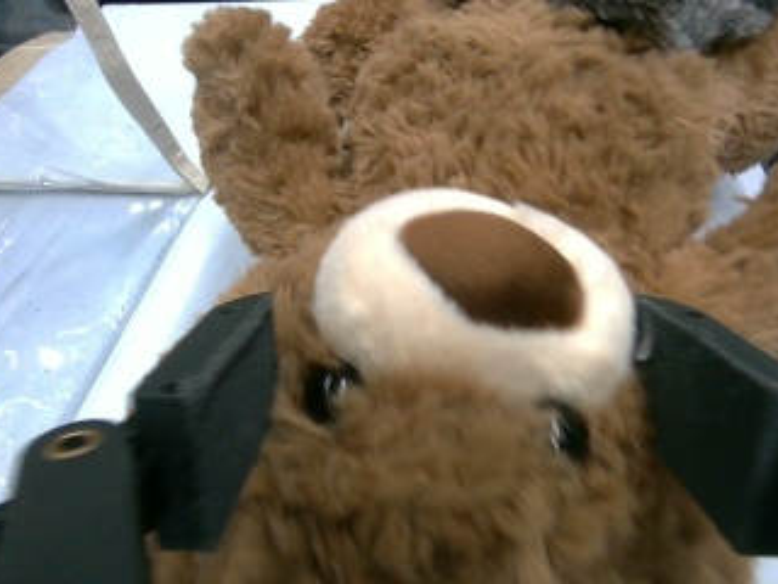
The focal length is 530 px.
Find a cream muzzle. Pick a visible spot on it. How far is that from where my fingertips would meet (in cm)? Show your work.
Where the fingertips would meet: pixel (448, 327), depth ≈ 11.4 cm
Cream muzzle: pixel (477, 285), depth ≈ 9.3 cm
Ahead = object depth - fingertip depth = 9.3 - 11.4 = -2.1 cm
Right of the fingertips ≈ 0.3 cm
Down from the fingertips ≈ -0.9 cm
Straight-line distance = sqrt(ahead^2 + right^2 + down^2) = sqrt((-2.1)^2 + 0.3^2 + (-0.9)^2) = 2.3 cm
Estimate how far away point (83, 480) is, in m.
0.06
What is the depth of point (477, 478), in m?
0.08
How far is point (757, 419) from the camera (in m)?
0.07
